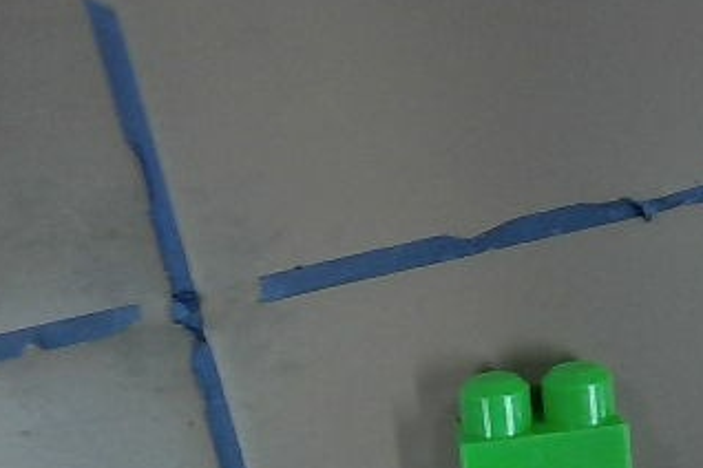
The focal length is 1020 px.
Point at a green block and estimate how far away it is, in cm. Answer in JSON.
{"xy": [551, 464], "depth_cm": 37.6}
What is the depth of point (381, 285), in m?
0.386
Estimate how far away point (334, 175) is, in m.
0.375
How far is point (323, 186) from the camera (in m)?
0.376
